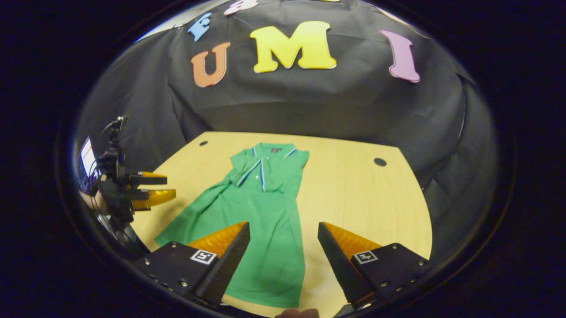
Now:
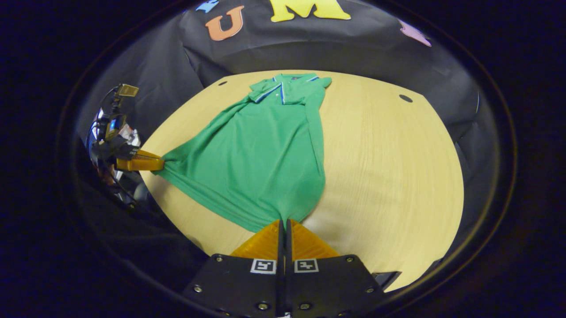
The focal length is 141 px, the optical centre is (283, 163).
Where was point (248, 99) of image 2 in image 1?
[230, 181]
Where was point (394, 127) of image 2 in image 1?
[365, 207]
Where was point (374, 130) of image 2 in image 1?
[345, 216]
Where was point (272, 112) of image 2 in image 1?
[254, 201]
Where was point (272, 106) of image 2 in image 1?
[253, 193]
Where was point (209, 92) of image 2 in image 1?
[190, 153]
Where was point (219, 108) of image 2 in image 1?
[202, 183]
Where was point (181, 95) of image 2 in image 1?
[164, 145]
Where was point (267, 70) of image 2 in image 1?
[247, 131]
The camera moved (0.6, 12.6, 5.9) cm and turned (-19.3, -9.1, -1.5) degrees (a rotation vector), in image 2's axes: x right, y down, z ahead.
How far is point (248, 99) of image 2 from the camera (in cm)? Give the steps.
In image 1: (230, 181)
Lens distortion: too large to triangulate
Depth ≈ 36.1 cm
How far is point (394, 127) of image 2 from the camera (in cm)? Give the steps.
In image 1: (365, 207)
Lens distortion: too large to triangulate
Depth ≈ 23.5 cm
